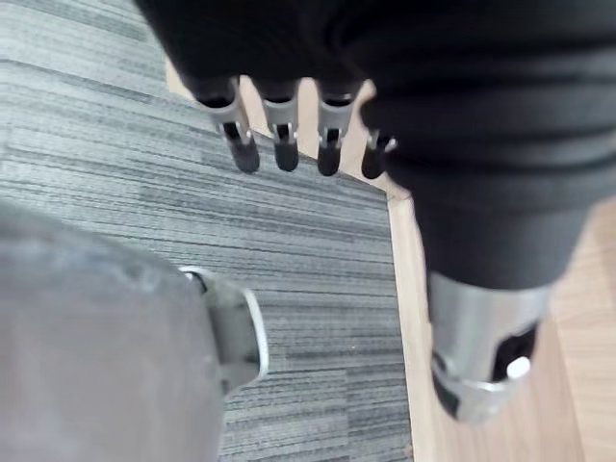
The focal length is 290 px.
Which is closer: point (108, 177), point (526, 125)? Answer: point (526, 125)
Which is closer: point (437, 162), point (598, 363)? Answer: point (437, 162)
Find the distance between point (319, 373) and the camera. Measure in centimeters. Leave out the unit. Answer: 43.7
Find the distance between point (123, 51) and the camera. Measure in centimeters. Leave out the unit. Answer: 44.9
